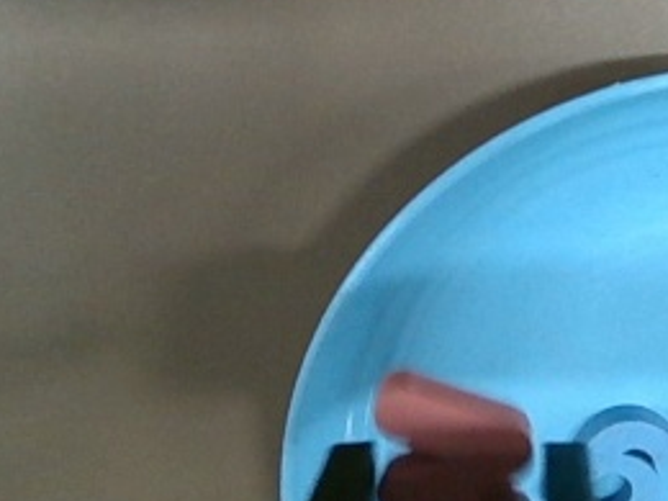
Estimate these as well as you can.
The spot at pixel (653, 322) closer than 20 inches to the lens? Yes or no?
yes
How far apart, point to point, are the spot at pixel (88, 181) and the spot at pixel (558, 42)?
approx 4.3 inches
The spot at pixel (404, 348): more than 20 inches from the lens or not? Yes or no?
no
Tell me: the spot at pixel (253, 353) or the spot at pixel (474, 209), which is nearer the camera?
It looks like the spot at pixel (474, 209) is nearer.
